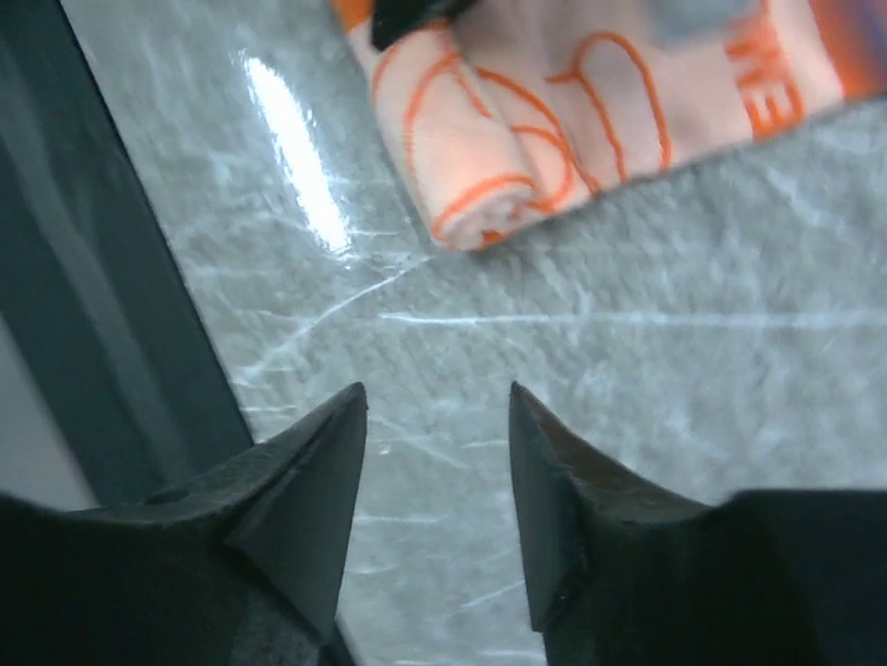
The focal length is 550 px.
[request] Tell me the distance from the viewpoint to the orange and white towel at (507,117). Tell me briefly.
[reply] 0.267 m, roughly.
